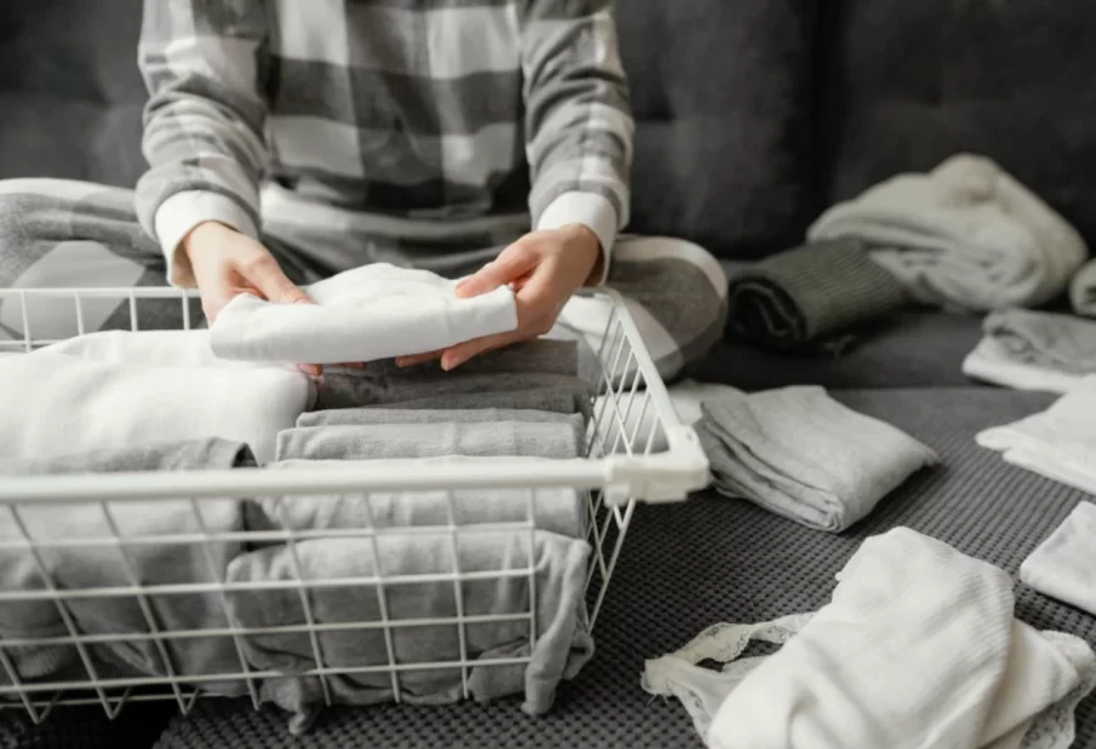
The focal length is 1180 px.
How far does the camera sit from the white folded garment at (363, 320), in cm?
Its depth is about 84.7 cm.
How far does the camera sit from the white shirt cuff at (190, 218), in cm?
Its depth is about 100.1 cm.
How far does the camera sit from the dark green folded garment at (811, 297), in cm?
Its depth is about 139.9 cm.
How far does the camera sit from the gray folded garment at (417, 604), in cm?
Its depth is about 78.4 cm.
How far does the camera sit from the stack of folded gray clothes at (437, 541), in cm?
Its depth is about 78.1 cm.
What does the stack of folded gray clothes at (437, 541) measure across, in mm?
258 mm or so.
